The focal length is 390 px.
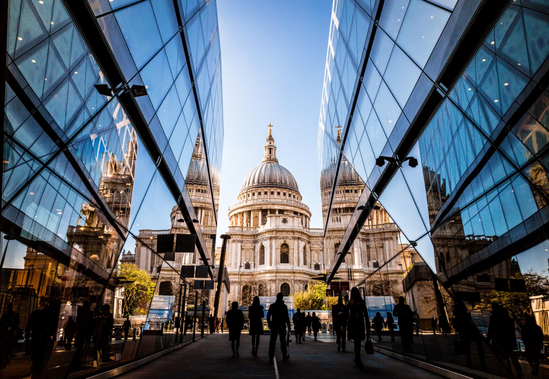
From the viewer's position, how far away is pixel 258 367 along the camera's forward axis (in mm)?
8219

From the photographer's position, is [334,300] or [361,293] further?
[334,300]

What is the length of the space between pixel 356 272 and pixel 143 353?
11.6 metres

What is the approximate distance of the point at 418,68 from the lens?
6758 millimetres

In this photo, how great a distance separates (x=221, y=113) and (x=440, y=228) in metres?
19.6

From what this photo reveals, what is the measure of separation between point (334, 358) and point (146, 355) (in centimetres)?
458

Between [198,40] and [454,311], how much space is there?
999 centimetres

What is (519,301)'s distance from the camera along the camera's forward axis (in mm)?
4297

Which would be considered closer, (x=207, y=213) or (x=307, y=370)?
(x=307, y=370)

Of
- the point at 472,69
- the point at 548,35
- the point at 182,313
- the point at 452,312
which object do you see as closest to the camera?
the point at 548,35

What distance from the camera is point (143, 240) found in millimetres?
8477

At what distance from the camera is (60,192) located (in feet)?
15.2

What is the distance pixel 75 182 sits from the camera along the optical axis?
16.4 ft

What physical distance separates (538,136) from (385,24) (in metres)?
5.38

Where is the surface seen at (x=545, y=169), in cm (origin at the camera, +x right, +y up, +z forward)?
(260, 19, 374)

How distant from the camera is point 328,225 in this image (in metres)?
27.0

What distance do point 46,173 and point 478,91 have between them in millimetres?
5080

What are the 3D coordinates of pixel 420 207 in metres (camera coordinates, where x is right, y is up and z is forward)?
(3.02, -0.38, 8.05)

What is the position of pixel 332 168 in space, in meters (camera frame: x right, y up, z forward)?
(3.26, 1.20, 21.92)

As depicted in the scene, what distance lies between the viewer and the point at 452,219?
6.34m

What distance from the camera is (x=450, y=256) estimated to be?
6.53 meters

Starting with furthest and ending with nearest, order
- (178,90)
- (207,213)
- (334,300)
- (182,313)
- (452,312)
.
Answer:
1. (334,300)
2. (207,213)
3. (182,313)
4. (178,90)
5. (452,312)

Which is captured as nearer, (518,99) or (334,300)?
(518,99)
